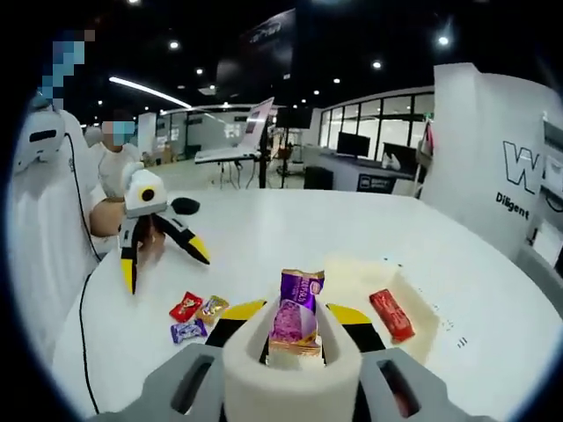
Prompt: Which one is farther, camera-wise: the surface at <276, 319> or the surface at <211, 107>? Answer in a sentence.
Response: Comparing how far the surface at <276, 319> and the surface at <211, 107> are from the camera, the farther is the surface at <211, 107>.

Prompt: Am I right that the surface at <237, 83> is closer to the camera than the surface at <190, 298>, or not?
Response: No

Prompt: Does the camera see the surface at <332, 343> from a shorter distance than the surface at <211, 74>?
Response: Yes

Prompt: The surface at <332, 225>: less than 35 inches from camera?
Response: Yes

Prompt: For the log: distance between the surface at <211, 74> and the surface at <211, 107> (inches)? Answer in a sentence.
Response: The surface at <211, 74> and the surface at <211, 107> are 56 inches apart.

